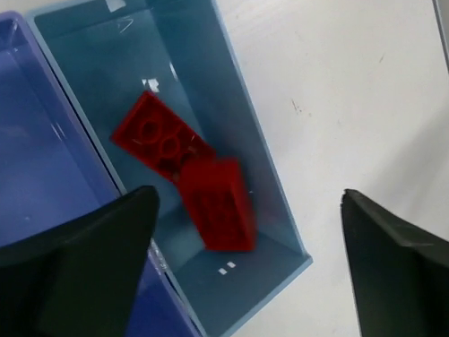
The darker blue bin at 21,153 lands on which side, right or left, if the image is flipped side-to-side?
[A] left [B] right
[B]
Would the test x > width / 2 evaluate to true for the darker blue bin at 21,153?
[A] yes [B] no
[B]
